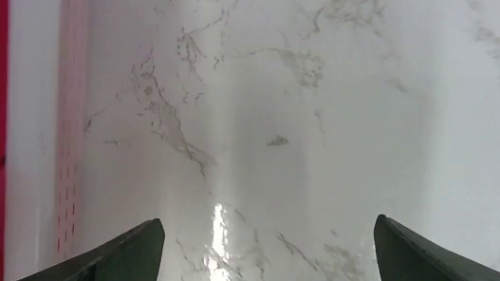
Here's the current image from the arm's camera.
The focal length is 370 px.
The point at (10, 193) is 100 mm above the tabletop.
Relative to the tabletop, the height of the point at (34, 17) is 97 mm.
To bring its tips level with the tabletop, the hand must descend 64 mm.
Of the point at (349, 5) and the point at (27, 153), the point at (27, 153) is higher.
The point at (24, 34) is 98 mm above the tabletop.
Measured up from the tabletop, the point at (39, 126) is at 98 mm.
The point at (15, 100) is 100 mm above the tabletop.
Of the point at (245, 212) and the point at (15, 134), the point at (245, 212) is lower.
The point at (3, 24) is 98 mm above the tabletop.
